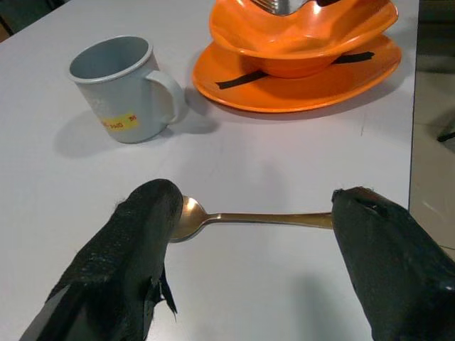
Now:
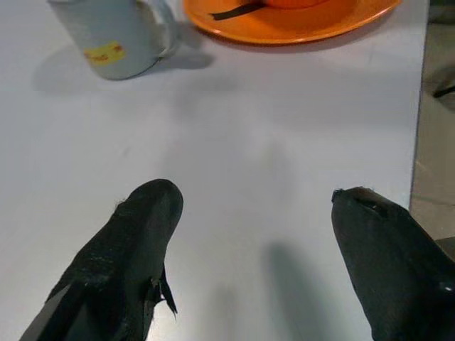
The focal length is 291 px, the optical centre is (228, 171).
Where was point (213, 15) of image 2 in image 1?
[218, 84]
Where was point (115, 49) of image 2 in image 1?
[130, 118]
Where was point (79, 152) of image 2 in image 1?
[91, 213]
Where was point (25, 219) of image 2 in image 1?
[38, 280]
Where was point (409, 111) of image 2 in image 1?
[400, 177]
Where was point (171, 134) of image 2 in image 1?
hidden
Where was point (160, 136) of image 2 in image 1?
hidden
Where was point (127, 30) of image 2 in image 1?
[141, 103]
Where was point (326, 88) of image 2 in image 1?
[322, 154]
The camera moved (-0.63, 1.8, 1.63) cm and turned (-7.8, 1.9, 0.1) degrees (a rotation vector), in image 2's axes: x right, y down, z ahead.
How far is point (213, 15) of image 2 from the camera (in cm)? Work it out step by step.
Same point in image 1: (218, 84)
Lens distortion: small
Without the rotation = (218, 84) rotated by (7.8, -1.9, -0.1) degrees = (207, 39)
Shift in y = 39 - 15 = 24 px
Pixels from centre = 39 - 171 = -132 px
Depth = (focal length · move down - pixels from centre · move ahead) / shift = (291 · 1.8 - (-132) · 1.63) / 24 = (523.8 - (-215.16)) / 24 = 738.96 / 24 = 30.8 cm
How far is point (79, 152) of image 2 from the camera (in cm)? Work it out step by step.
Same point in image 1: (91, 213)
Lens distortion: small
Without the rotation = (91, 213) rotated by (7.8, -1.9, -0.1) degrees = (81, 174)
Shift in y = 174 - 152 = 22 px
Pixels from centre = 174 - 171 = 3 px
Depth = (focal length · move down - pixels from centre · move ahead) / shift = (291 · 1.8 - 3 · 1.63) / 22 = (523.8 - 4.89) / 22 = 518.91 / 22 = 23.6 cm
